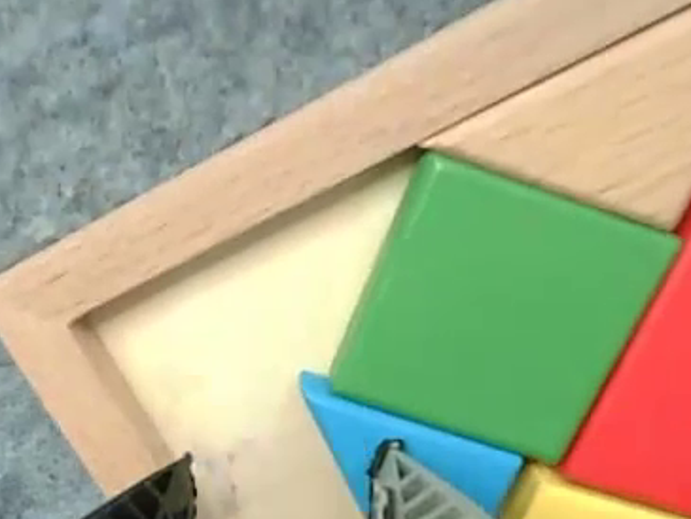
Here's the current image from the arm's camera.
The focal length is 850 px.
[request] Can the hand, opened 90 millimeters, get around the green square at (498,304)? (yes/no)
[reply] yes
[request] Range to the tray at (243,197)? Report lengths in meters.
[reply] 0.110
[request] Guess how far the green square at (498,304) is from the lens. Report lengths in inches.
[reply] 4.4
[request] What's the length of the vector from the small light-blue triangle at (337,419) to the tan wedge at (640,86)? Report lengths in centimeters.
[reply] 5.7
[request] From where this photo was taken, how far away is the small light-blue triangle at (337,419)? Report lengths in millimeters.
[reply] 123
